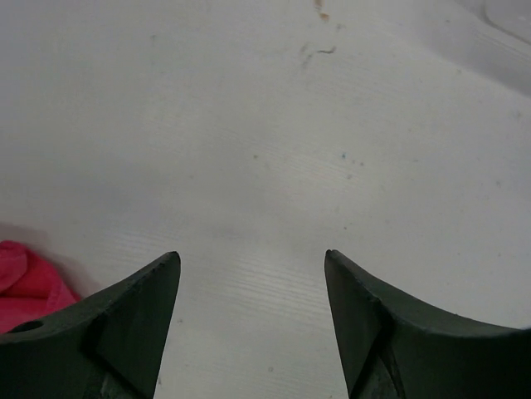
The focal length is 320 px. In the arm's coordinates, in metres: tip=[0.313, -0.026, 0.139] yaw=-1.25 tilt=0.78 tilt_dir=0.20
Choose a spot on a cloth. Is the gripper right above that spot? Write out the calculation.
Cloth: pixel (34, 291)
Where the gripper would land: (240, 221)
Offset right in the image ≈ -0.157 m
Offset up in the image ≈ -0.051 m
Image right, in the arm's axes = (cos(yaw), sin(yaw)) = (cos(-1.25), sin(-1.25)) = (0.315, -0.949)
Image up, in the arm's axes = (-sin(yaw), cos(yaw)) = (0.949, 0.315)
Move = offset right · image right + offset up · image up = -0.157 · (0.315, -0.949) + (-0.051) · (0.949, 0.315) = (-0.098, 0.133) m
New position = tip + move = (0.313, -0.026) + (-0.098, 0.133) = (0.215, 0.107) m
Length of the move = √((-0.098)² + 0.133²) = 0.165 m
Lined up (within 0.02 m)? 0.165 ≥ 0.02, so no
